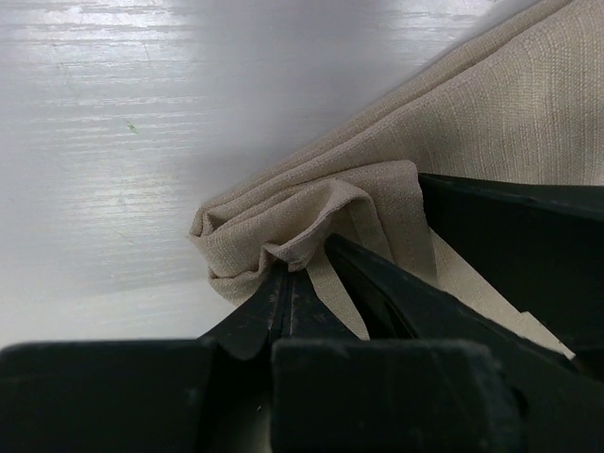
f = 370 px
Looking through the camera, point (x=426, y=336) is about 7.4 centimeters away.
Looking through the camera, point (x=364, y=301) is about 11.0 centimeters away.
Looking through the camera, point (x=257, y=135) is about 12.8 centimeters away.
